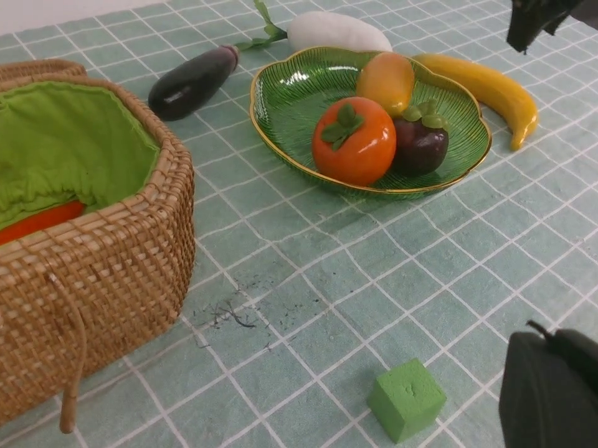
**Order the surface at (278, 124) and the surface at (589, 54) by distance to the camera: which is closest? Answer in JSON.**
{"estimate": "surface at (278, 124)"}

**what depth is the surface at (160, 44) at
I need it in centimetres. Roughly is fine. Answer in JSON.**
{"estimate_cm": 73}

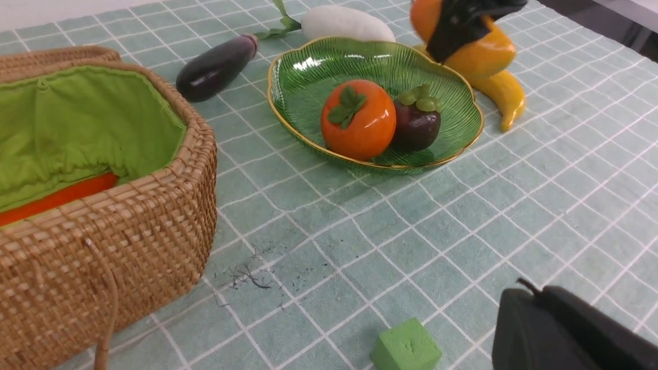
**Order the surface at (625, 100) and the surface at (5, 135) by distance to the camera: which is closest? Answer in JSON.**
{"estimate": "surface at (5, 135)"}

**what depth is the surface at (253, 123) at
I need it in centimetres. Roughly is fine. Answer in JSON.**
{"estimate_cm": 59}

